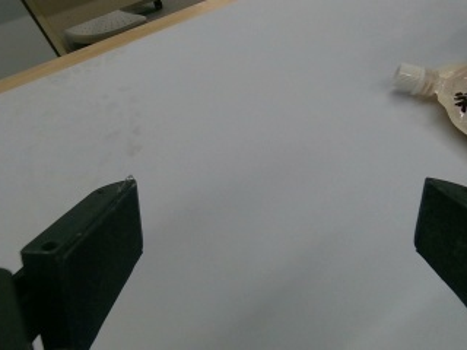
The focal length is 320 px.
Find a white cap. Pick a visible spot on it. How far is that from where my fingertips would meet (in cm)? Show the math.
Where the fingertips would meet: pixel (271, 195), depth ≈ 11.4 cm
White cap: pixel (412, 79), depth ≈ 22.4 cm
Ahead = object depth - fingertip depth = 22.4 - 11.4 = 11.0 cm
Right of the fingertips ≈ 11.0 cm
Down from the fingertips ≈ -7.5 cm
Straight-line distance = sqrt(ahead^2 + right^2 + down^2) = sqrt(11.0^2 + 11.0^2 + (-7.5)^2) = 17.3 cm
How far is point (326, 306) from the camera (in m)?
0.150
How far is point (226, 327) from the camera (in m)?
0.151
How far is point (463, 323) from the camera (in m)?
0.137
